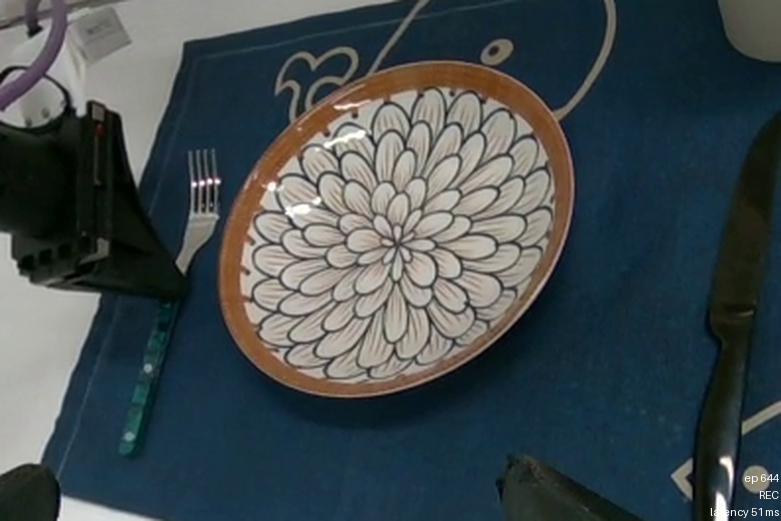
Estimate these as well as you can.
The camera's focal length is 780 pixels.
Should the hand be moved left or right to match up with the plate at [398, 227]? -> Right
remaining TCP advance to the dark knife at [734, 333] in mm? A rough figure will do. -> 152 mm
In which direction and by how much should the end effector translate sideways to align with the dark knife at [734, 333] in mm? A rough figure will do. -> Right by 196 mm
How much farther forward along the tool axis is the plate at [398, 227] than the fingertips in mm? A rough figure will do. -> 271 mm
